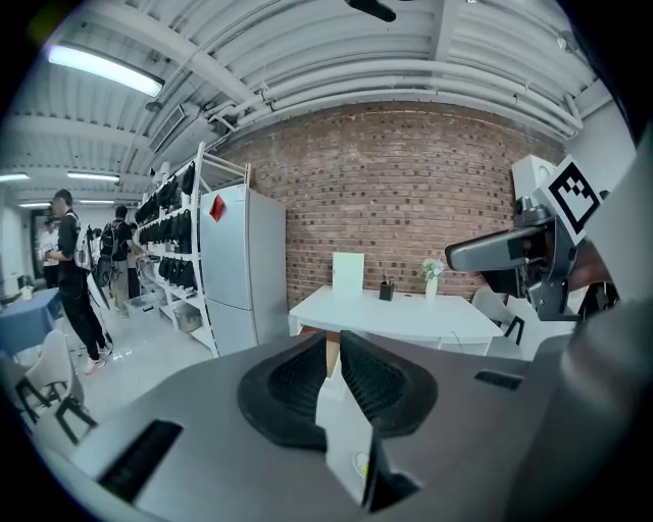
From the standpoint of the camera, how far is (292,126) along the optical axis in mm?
1279

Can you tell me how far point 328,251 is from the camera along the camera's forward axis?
1.366m

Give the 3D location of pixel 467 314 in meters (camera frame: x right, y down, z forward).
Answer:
(0.902, 0.354, 0.775)

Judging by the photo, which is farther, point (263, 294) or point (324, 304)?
point (263, 294)

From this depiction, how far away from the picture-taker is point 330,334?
870mm

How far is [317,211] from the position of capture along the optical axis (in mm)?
1340

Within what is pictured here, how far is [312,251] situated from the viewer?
140.9cm

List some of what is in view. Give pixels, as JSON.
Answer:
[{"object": "shelves", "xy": [172, 245]}]

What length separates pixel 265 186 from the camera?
1.454 m

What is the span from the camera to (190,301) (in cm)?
112.1

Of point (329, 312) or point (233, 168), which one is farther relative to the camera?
point (233, 168)

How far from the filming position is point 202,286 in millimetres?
1075

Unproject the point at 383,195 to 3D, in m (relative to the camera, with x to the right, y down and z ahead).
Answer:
(0.437, -0.532, 1.163)

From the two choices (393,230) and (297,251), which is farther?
(297,251)

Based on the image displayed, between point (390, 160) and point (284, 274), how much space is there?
137.7 cm

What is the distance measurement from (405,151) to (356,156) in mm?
416

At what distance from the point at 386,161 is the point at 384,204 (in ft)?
1.220

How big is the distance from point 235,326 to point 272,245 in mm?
709
